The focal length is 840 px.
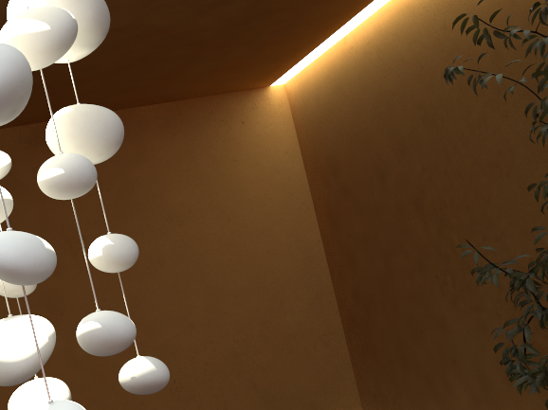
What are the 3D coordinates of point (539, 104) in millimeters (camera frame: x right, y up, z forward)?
(1247, 468, 4032)

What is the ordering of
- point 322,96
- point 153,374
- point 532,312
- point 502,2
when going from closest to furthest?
1. point 153,374
2. point 532,312
3. point 502,2
4. point 322,96

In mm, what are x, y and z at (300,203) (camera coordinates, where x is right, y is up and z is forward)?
(200, 12, 6505)

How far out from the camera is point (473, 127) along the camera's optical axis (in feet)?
14.8

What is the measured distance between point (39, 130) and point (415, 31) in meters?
2.69

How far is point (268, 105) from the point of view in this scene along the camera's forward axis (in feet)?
21.4

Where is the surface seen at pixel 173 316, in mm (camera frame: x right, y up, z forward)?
(-724, -809, 6020)

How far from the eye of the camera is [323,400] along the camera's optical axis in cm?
633

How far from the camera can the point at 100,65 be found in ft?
16.0

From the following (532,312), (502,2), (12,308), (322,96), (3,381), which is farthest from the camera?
(322,96)

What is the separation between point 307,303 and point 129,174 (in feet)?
5.44

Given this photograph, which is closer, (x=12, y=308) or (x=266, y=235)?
(x=12, y=308)

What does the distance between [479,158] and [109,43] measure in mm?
2058

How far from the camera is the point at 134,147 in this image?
241 inches

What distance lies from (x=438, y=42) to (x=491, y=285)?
1360 mm

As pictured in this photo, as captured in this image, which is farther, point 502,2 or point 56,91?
point 56,91

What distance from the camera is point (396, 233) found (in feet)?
17.9

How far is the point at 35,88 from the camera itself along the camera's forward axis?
16.5ft

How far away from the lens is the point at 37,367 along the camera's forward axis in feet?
3.72

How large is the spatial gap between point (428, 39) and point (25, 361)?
3995 millimetres

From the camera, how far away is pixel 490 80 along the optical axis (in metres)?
4.33

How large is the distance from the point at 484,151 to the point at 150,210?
2.58 metres

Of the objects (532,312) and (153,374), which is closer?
(153,374)
